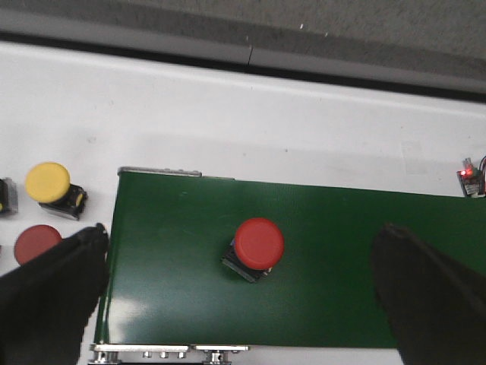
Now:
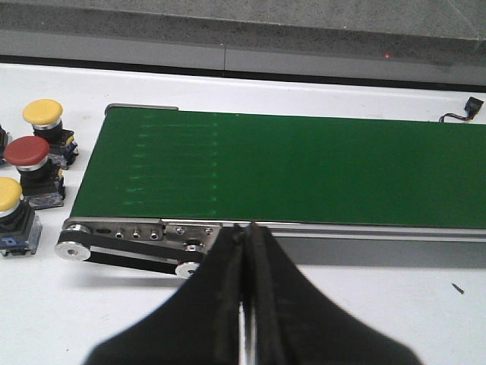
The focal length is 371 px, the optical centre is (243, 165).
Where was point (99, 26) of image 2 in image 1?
[98, 16]
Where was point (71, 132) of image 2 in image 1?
[80, 189]
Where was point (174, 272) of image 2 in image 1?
out of view
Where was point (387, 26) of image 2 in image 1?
[454, 42]
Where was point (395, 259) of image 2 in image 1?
hidden
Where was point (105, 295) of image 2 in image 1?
out of view
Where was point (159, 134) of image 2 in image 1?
[183, 216]
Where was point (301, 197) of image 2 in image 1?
[334, 310]
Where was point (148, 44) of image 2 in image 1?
[159, 36]
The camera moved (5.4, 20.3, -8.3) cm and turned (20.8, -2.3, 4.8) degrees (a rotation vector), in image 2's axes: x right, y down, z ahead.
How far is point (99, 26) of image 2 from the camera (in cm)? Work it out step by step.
Same point in image 1: (98, 16)
Lens distortion: small
With the camera's turn undone = (98, 16) rotated by (-20.8, 2.3, -4.8) degrees = (118, 170)
Shift in y = 170 - 26 = 144 px
Pixels from centre = 170 - 165 = 5 px
Depth = (focal length * move down - pixels from centre * move ahead) / shift = (371 * 20.3 - 5 * (-8.3)) / 144 = (7531.3 - (-41.5)) / 144 = 7572.8 / 144 = 52.6 cm
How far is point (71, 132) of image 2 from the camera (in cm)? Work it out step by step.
Same point in image 1: (80, 189)
Lens distortion: small
With the camera's turn undone = (80, 189) rotated by (-20.8, 2.3, -4.8) degrees = (91, 347)
Shift in y = 347 - 132 = 215 px
Pixels from centre = 347 - 165 = 182 px
Depth = (focal length * move down - pixels from centre * move ahead) / shift = (371 * 20.3 - 182 * (-8.3)) / 215 = (7531.3 - (-1510.6)) / 215 = 9041.9 / 215 = 42.1 cm
